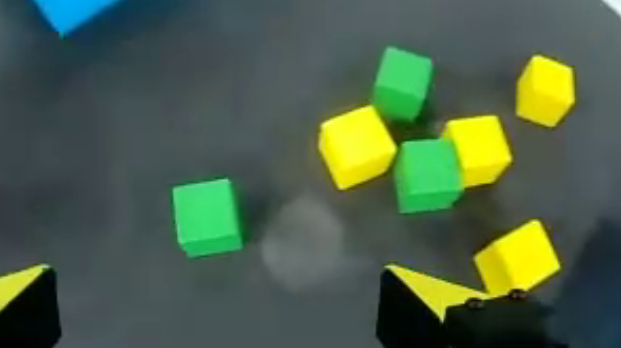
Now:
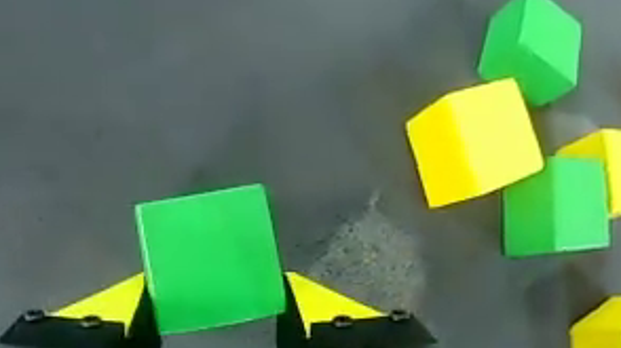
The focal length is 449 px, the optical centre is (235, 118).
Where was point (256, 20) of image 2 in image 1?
[231, 106]
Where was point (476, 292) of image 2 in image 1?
[381, 237]
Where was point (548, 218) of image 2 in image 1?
[407, 179]
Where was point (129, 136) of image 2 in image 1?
[170, 176]
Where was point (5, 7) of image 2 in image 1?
[93, 119]
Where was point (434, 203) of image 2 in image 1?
[341, 187]
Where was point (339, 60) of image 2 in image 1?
[278, 119]
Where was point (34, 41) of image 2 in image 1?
[113, 135]
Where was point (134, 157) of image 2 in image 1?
[173, 186]
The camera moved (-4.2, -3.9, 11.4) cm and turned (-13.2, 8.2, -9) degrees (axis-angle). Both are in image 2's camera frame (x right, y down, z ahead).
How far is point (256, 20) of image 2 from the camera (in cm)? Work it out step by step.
In image 1: (231, 106)
Lens distortion: small
Corrected for the turn = (231, 106) rotated by (13.2, -8.2, 9) degrees = (175, -6)
Parallax in x = 175 − 256 = -81 px
Pixels from centre = 175 − 235 = -60 px
Depth = (focal length × move right − pixels from centre × move ahead) ÷ parallax = (449 × (-4.2) − (-60) × 11.4) ÷ (-81) = (-1885.8 − (-684)) ÷ (-81) = -1201.8 ÷ (-81) = 14.8 cm
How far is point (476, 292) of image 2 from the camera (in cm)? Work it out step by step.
In image 1: (381, 237)
Lens distortion: too large to triangulate
Depth by eye ≈ 12.3 cm
